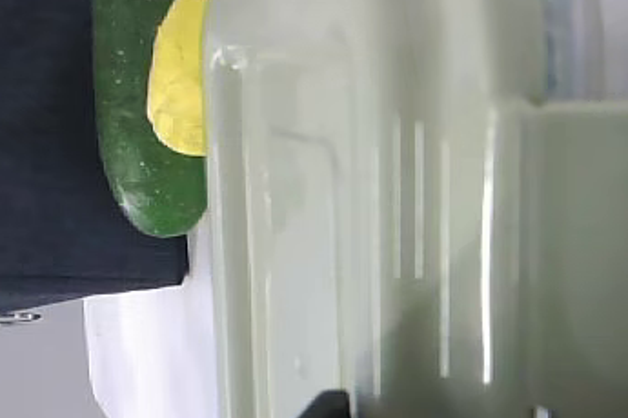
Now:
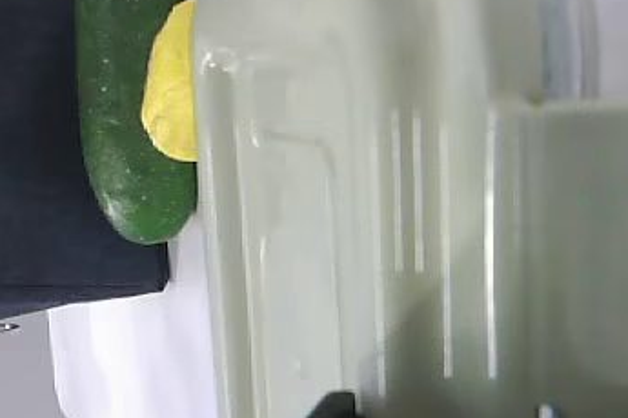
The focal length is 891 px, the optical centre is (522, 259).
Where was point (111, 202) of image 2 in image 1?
[126, 195]
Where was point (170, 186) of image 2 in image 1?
[185, 179]
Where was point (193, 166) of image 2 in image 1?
[202, 161]
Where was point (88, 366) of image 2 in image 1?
[117, 356]
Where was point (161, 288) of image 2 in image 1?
[179, 280]
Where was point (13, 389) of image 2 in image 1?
[54, 376]
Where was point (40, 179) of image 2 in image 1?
[59, 170]
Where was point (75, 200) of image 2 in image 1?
[93, 192]
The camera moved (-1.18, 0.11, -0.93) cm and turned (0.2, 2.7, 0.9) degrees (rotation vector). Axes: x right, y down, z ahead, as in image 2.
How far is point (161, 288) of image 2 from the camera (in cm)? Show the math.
Match in image 1: (179, 280)
Lens distortion: small
Without the rotation = (179, 280) rotated by (-0.2, -2.7, -0.9) degrees = (130, 289)
Shift in x = 130 - 161 = -31 px
Pixels from centre = 130 - 522 = -392 px
Depth = (focal length * move right - pixels from centre * move ahead) / shift = (891 * (-1.18) - (-392) * (-0.93)) / (-31) = (-1051.38 - 364.56) / (-31) = -1415.94 / (-31) = 45.7 cm
